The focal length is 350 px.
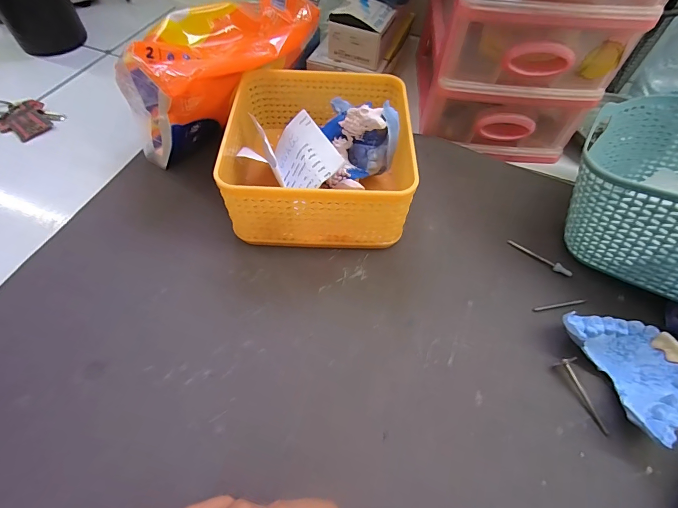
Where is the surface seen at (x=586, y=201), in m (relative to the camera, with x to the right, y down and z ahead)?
(0.160, -0.034, 0.228)

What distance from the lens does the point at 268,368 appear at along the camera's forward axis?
219mm

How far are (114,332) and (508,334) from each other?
0.26m

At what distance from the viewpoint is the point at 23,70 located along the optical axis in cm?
39.1

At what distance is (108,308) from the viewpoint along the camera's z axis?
23.9 cm

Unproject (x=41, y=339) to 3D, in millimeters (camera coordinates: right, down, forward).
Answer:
(-187, 54, 219)

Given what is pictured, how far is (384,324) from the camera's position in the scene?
23.5 centimetres

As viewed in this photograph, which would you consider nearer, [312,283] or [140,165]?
[312,283]

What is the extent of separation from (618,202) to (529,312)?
0.09m

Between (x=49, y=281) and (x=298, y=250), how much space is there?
17.4 centimetres

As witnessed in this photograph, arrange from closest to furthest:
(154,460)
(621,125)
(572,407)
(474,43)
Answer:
(154,460) < (572,407) < (621,125) < (474,43)

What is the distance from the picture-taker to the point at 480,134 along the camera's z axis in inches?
12.10

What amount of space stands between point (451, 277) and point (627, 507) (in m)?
0.15

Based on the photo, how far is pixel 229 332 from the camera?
232 millimetres

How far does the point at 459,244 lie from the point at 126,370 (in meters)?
0.25

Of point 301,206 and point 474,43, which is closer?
point 301,206

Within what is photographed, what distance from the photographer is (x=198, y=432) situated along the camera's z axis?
0.20 metres

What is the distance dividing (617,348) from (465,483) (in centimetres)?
12.9

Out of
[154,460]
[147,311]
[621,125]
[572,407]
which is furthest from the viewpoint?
[621,125]

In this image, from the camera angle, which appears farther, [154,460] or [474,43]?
[474,43]

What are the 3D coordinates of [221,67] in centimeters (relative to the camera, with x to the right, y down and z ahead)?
(-8.3, -13.3, 24.9)

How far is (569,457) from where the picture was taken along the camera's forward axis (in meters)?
0.20

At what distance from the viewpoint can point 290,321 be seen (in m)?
0.23
